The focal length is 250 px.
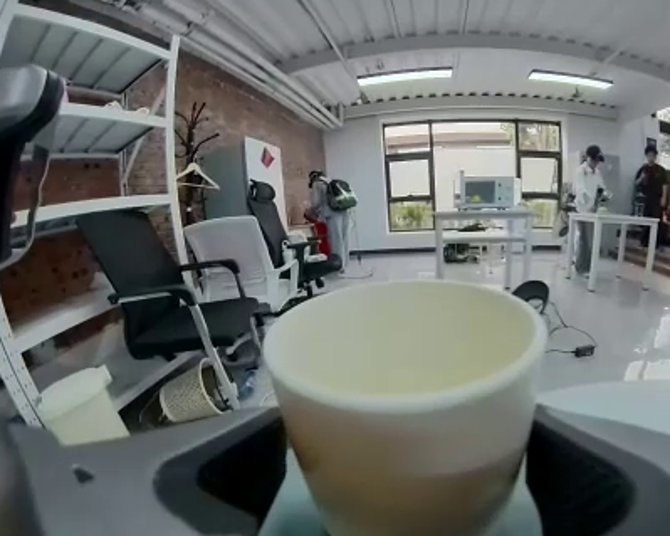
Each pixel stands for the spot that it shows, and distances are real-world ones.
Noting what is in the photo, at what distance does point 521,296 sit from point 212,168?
265.8cm

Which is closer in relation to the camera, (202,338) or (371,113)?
(202,338)

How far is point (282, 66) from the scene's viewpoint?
2.992 metres

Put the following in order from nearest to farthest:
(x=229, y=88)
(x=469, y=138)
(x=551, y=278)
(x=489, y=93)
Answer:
1. (x=551, y=278)
2. (x=229, y=88)
3. (x=489, y=93)
4. (x=469, y=138)

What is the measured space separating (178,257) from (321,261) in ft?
3.361

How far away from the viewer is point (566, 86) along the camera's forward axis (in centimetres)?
261.2

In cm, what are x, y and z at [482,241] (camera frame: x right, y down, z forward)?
(114.7, -23.1, 177.4)

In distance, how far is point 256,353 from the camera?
1.545 m

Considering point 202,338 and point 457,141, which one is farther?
point 457,141

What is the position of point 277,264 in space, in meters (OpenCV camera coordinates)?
(-0.451, -0.029, 2.040)

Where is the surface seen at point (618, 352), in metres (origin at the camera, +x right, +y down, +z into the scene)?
(1.626, 0.477, 0.857)

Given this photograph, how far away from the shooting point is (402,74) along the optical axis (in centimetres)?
272.6

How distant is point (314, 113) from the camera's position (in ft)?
13.083

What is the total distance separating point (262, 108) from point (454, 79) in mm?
2926

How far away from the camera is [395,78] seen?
9.225 ft

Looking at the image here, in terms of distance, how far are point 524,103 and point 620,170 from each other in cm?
217.0

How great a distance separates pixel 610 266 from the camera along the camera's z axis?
2366 mm

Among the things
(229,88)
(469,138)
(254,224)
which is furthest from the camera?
(469,138)

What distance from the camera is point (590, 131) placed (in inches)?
119.78

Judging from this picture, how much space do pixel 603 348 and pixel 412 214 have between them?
13.777 feet

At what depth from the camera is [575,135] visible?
3.200 meters

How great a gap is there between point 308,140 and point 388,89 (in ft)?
5.379

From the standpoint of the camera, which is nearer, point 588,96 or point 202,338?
point 202,338
